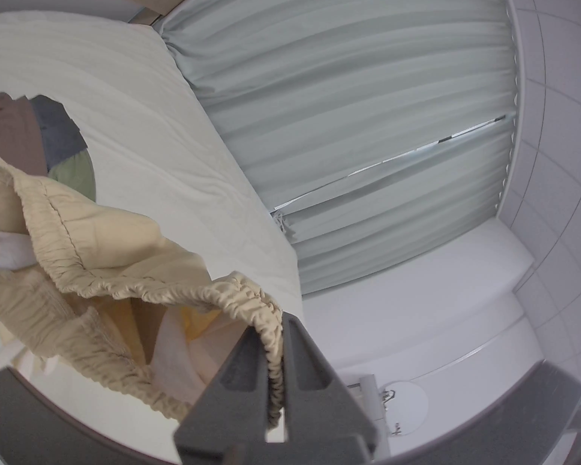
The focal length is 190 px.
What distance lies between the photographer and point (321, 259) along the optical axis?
75.31 inches

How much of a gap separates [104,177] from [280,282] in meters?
1.006

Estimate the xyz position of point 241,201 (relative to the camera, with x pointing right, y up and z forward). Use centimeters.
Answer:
(-26.0, 16.7, 101.3)

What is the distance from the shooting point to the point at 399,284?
2073 millimetres

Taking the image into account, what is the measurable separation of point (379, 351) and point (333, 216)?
162.5cm

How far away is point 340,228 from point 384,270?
3.123ft

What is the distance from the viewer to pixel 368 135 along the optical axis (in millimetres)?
1133

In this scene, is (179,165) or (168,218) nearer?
(168,218)

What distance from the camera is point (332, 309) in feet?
7.242

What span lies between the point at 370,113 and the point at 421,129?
17.65 inches

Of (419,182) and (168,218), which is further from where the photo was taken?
(419,182)

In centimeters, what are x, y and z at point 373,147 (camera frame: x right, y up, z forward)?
(57.5, 56.3, 119.5)

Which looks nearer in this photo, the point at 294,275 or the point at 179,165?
the point at 179,165

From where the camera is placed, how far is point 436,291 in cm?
188.6

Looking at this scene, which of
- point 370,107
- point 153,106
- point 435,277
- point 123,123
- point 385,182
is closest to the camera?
point 123,123

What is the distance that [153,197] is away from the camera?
42.0 cm

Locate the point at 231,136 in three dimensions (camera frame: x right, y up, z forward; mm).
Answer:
(-354, 583, 1064)

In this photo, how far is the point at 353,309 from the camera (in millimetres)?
2139

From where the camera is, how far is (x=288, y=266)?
4.694 ft

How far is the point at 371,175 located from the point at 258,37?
1131 mm

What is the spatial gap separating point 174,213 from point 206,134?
577 millimetres

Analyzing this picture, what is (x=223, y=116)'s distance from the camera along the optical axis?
96.4 cm

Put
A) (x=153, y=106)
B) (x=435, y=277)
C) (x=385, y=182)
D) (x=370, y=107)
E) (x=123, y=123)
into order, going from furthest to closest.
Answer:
(x=435, y=277), (x=385, y=182), (x=370, y=107), (x=153, y=106), (x=123, y=123)
